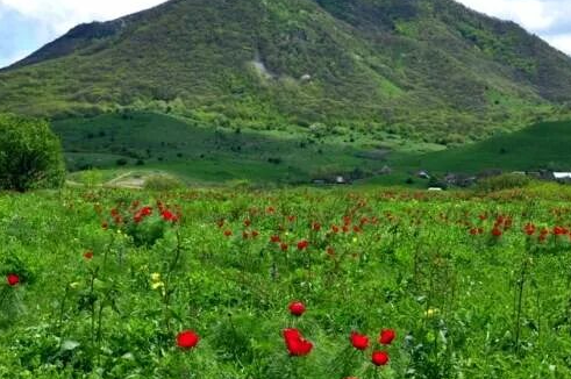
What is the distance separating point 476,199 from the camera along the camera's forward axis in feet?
101

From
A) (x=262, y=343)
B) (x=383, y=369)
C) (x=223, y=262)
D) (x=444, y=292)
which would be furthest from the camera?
(x=223, y=262)

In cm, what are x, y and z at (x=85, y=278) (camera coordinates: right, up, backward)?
(-304, -136, -1125)

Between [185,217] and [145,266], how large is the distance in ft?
24.0

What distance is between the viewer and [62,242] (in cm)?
1620

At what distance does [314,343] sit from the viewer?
20.5 ft

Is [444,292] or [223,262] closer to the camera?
[444,292]

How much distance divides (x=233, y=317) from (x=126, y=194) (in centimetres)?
1992

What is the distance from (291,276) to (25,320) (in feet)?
14.6

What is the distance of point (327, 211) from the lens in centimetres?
2157

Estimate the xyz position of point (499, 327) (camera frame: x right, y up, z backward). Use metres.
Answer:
(2.79, -1.80, -9.25)

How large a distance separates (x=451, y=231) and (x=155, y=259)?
7.43m

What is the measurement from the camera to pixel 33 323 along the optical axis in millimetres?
9307

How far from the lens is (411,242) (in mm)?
15729

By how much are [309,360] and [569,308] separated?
541cm

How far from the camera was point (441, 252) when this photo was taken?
14.3m

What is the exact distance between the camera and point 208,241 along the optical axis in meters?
15.5

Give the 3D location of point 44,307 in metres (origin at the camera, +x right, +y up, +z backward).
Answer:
(-3.35, -1.65, -10.36)

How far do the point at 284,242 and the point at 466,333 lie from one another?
6301mm

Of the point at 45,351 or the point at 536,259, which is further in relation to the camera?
the point at 536,259

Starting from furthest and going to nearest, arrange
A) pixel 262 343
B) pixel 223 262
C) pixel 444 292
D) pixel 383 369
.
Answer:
1. pixel 223 262
2. pixel 444 292
3. pixel 262 343
4. pixel 383 369

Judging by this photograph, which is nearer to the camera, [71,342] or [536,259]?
[71,342]

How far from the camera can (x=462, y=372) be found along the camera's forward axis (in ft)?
24.7
